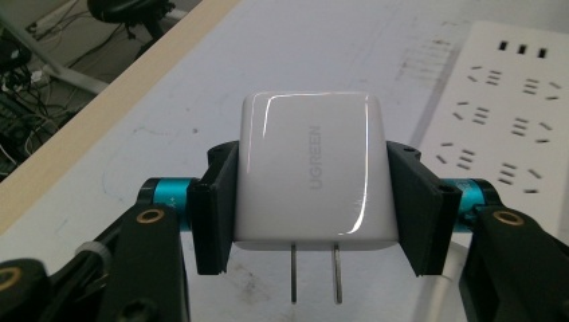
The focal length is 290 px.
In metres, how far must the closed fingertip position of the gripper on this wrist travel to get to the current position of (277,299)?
0.12

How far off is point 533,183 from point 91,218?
0.34m

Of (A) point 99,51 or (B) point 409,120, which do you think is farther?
(A) point 99,51

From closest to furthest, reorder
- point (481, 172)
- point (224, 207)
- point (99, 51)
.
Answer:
1. point (224, 207)
2. point (481, 172)
3. point (99, 51)

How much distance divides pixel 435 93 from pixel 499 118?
6.7 centimetres

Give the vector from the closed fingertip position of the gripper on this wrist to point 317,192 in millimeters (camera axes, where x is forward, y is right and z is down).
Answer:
(-22, 1, 2)

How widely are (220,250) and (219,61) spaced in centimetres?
30.0

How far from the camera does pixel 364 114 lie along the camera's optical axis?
0.10m

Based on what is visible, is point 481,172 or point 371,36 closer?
point 481,172

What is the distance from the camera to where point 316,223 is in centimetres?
8.9

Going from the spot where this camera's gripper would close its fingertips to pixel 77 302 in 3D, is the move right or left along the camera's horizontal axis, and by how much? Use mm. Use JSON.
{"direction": "left", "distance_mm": 53}

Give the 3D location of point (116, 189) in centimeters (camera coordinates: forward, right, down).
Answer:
(26.6, -15.5, 2.6)

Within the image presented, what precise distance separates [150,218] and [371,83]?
0.848ft

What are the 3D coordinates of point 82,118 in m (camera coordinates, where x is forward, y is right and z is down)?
(0.338, -0.237, -0.050)

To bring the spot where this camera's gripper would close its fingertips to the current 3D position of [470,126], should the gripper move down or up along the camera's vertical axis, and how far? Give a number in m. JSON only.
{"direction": "up", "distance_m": 0.032}

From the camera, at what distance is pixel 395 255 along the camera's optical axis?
20.0 centimetres

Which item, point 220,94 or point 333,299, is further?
point 220,94

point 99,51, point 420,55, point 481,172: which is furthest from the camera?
point 99,51

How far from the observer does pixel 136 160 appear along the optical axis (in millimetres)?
281

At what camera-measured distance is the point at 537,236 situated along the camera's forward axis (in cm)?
6.5

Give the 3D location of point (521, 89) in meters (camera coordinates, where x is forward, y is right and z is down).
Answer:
(0.220, 0.180, -0.055)

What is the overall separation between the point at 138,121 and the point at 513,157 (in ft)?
1.09

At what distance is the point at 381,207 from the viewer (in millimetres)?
90

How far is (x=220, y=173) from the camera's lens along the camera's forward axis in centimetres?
8.4

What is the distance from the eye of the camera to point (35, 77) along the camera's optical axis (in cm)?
146.9

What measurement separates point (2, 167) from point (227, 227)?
150.9cm

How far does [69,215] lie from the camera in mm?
260
